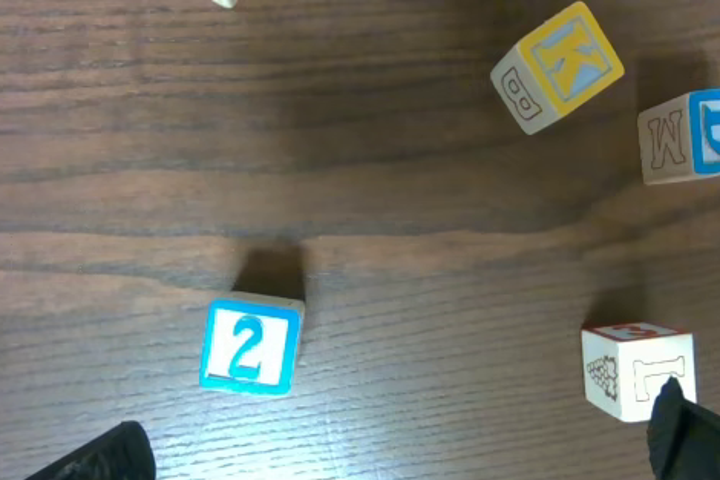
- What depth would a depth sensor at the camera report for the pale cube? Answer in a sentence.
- The distance from the camera to the pale cube comes out to 17.9 cm.
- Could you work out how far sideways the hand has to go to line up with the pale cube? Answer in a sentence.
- The lateral offset of the pale cube from the gripper fingertips is 8.5 cm to the right.
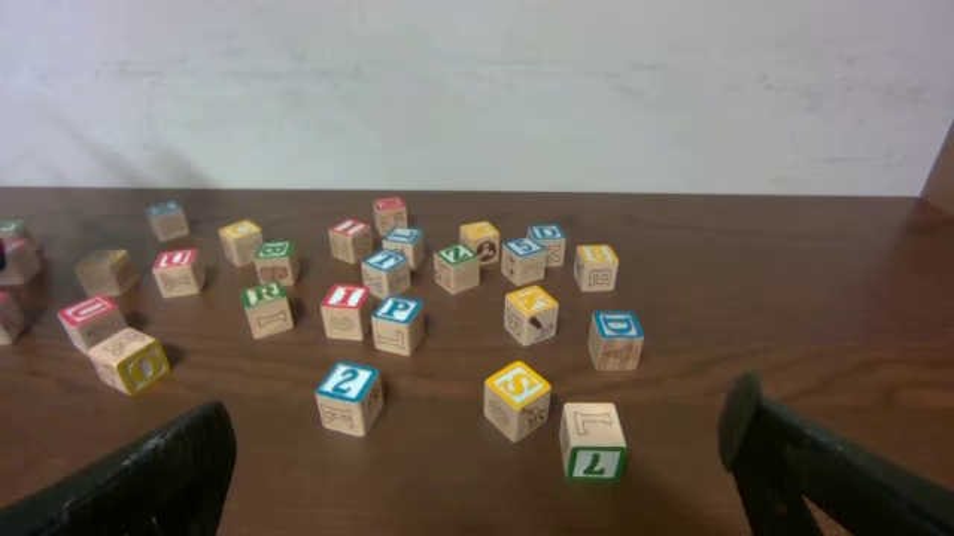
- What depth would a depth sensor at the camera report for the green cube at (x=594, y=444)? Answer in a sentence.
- The distance from the camera to the green cube at (x=594, y=444) comes out to 25.1 cm.
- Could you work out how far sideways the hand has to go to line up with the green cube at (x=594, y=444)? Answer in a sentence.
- The lateral offset of the green cube at (x=594, y=444) from the gripper fingertips is 6.2 cm to the right.
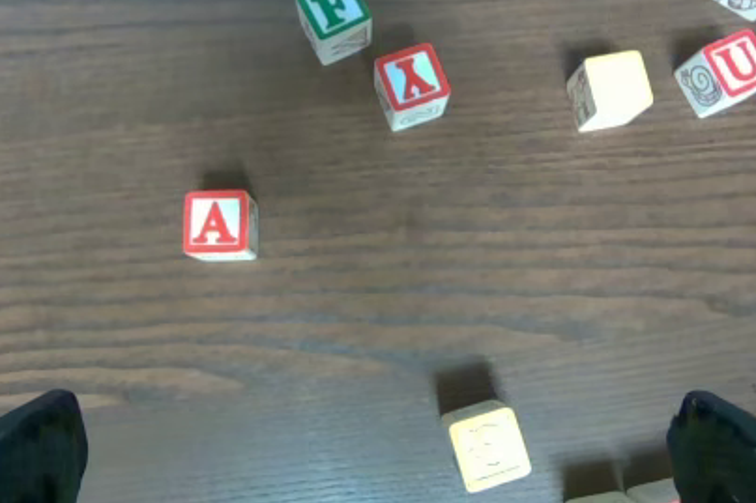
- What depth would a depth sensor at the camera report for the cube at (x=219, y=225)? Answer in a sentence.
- The distance from the camera to the cube at (x=219, y=225) comes out to 28.7 cm.
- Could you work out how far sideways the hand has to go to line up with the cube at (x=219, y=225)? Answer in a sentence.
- The lateral offset of the cube at (x=219, y=225) from the gripper fingertips is 7.2 cm to the left.
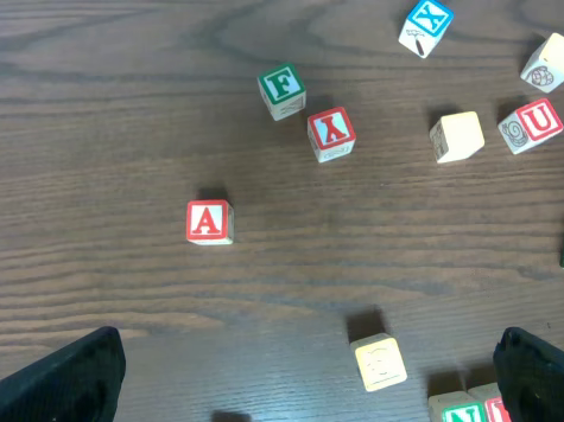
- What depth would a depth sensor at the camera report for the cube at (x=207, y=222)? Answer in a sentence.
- The distance from the camera to the cube at (x=207, y=222) comes out to 28.7 cm.
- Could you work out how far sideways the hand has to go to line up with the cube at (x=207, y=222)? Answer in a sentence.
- The lateral offset of the cube at (x=207, y=222) from the gripper fingertips is 7.4 cm to the left.
